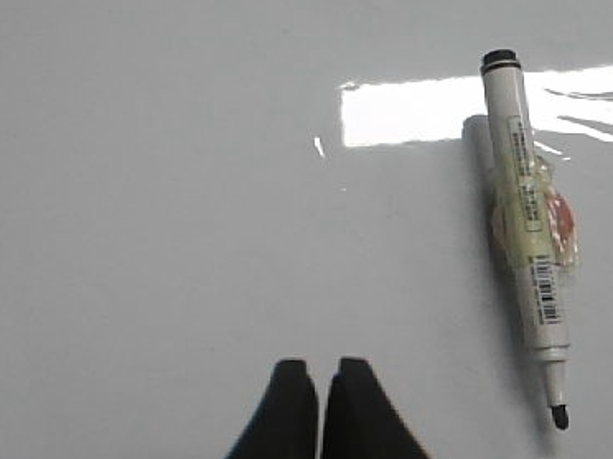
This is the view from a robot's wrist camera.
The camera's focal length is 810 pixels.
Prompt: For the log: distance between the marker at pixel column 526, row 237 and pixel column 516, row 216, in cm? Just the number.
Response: 0.9

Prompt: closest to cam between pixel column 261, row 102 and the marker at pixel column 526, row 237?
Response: marker at pixel column 526, row 237

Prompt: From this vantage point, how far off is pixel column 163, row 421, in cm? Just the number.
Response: 28.5

